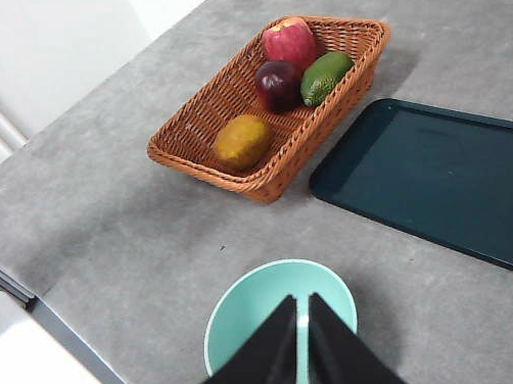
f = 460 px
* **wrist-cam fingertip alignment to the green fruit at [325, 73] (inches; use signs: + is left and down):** [-1.1, -0.6]
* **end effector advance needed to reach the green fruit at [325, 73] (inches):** 17.6
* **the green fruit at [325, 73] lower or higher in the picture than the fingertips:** higher
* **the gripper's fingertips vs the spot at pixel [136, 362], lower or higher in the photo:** higher
